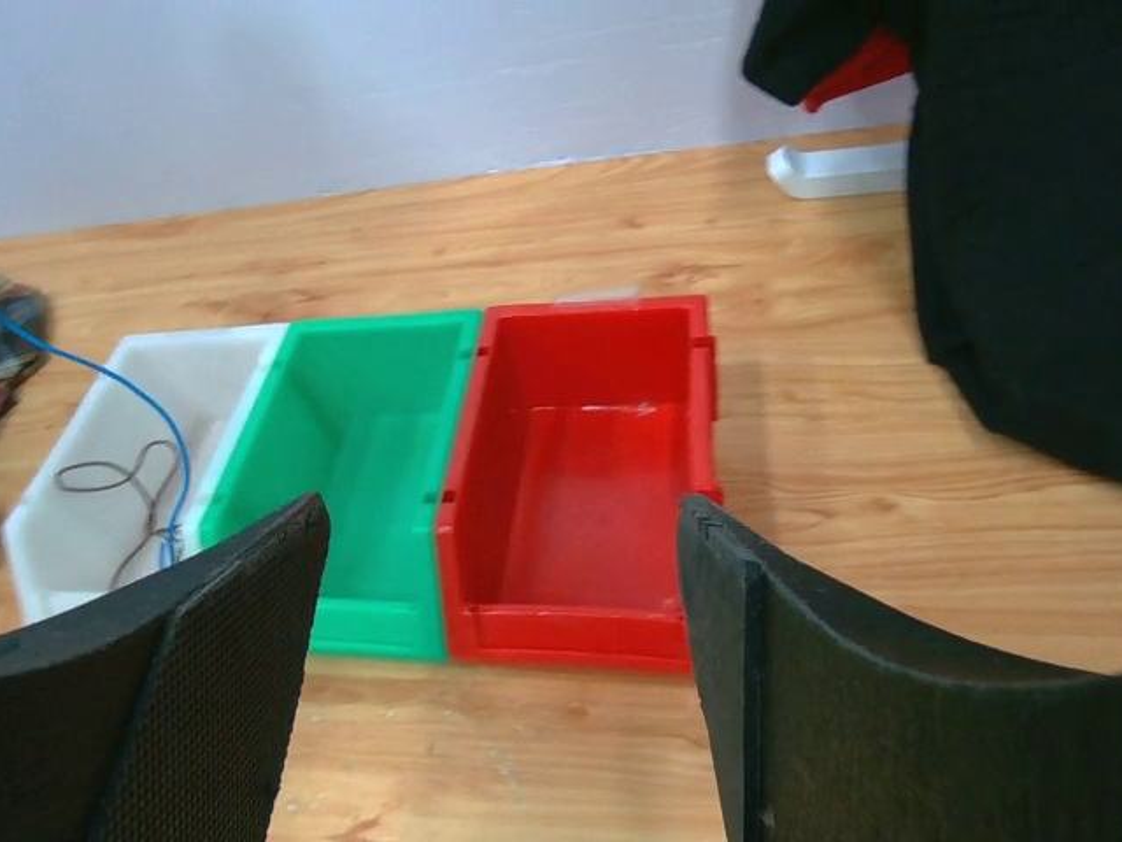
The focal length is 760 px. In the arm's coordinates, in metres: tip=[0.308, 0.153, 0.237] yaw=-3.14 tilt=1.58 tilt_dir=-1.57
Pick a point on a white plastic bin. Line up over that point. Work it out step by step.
White plastic bin: at (72, 530)
Where the gripper would land: (637, 809)
Offset right in the image ≈ -0.300 m
Offset up in the image ≈ 0.145 m
Image right, in the arm's axes = (cos(yaw), sin(yaw)) = (cos(-3.14), sin(-3.14)) = (-1.000, -0.002)
Image up, in the arm's axes = (-sin(yaw), cos(yaw)) = (0.002, -1.000)
Move = offset right × image right + offset up × image up = -0.300 × (-1.000, -0.002) + 0.145 × (0.002, -1.000) = (0.300, -0.144) m
Target = tip + move = (0.308, 0.153) + (0.300, -0.144) = (0.608, 0.009) m
Distance to move = √(0.300² + (-0.144)²) = 0.333 m
Lined up before the move (within 0.02 m)? 0.333 ≥ 0.02, so no
